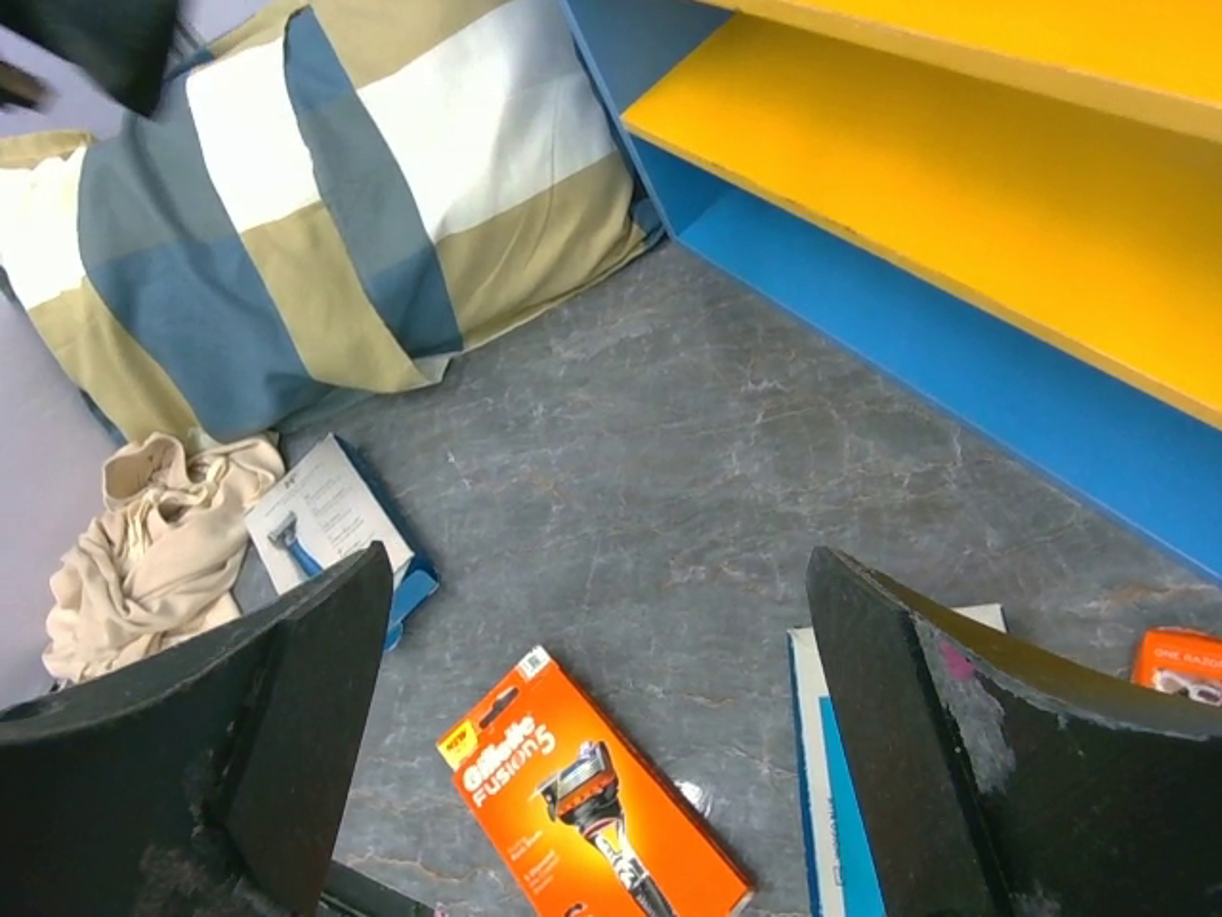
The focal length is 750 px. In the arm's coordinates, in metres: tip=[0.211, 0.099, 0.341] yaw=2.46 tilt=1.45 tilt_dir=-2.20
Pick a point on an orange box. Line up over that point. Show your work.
Orange box: pixel (596, 835)
Where the gripper would land: (851, 800)
Gap right in the image ≈ -0.143 m
Gap up in the image ≈ -0.012 m
Image right, in the arm's axes = (cos(yaw), sin(yaw)) = (cos(2.46), sin(2.46)) = (-0.777, 0.630)
Image up, in the arm's axes = (-sin(yaw), cos(yaw)) = (-0.630, -0.777)
Move = gap right × image right + gap up × image up = -0.143 × (-0.777, 0.630) + (-0.012) × (-0.630, -0.777) = (0.119, -0.081) m
Target = tip + move = (0.211, 0.099) + (0.119, -0.081) = (0.330, 0.018) m
Length of the move = √(0.119² + (-0.081)²) = 0.144 m
Lined up already (within 0.02 m)? 0.144 ≥ 0.02, so no
